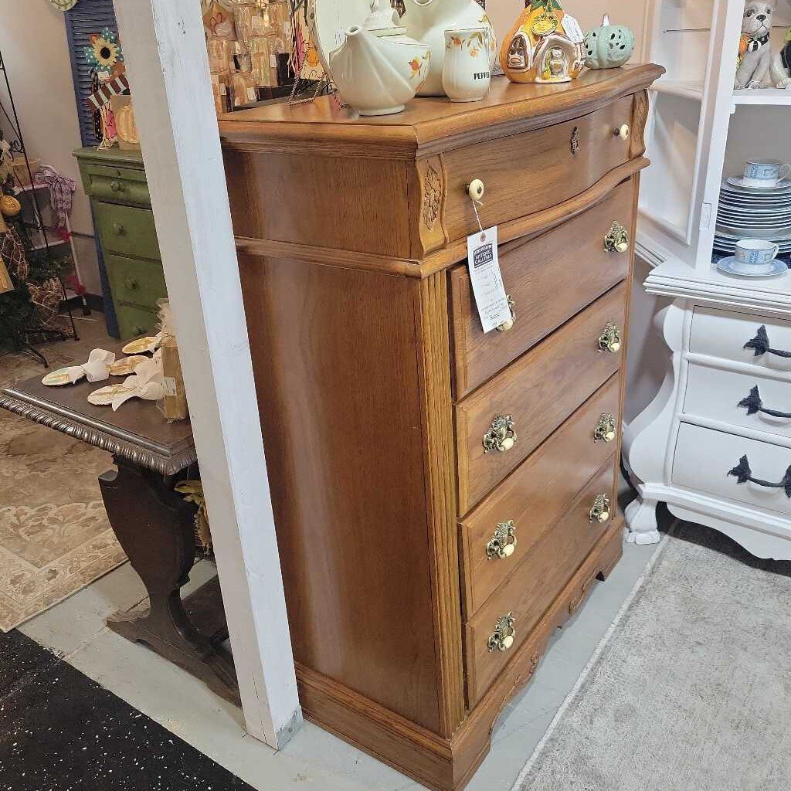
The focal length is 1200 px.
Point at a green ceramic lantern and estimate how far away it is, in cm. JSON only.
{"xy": [608, 45], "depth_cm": 199.9}
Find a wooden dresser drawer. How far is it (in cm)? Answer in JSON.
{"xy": [535, 583], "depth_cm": 206.6}
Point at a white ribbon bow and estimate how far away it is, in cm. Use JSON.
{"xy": [141, 385], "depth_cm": 203.7}
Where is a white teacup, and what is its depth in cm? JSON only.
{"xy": [755, 256], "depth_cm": 220.5}
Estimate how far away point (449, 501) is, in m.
1.758
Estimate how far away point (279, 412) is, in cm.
183.5
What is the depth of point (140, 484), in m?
2.036
